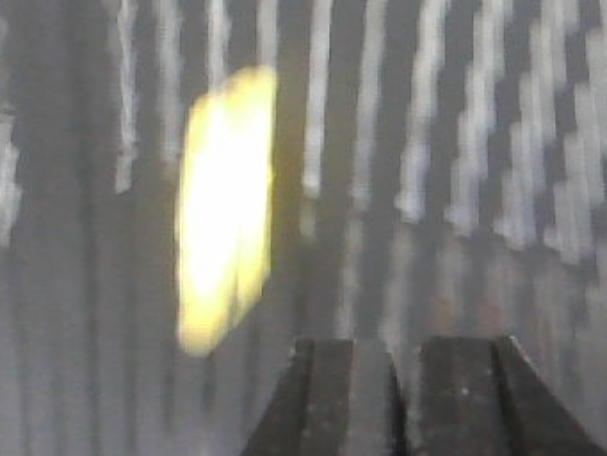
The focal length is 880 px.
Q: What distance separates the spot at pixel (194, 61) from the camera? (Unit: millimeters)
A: approximately 283 millimeters
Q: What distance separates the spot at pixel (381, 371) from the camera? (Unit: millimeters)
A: approximately 104 millimeters
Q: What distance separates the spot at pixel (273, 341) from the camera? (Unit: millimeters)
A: approximately 318 millimeters
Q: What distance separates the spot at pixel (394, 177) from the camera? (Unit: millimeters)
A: approximately 273 millimeters
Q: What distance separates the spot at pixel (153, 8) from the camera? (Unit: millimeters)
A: approximately 281 millimeters
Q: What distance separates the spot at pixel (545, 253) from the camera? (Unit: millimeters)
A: approximately 264 millimeters
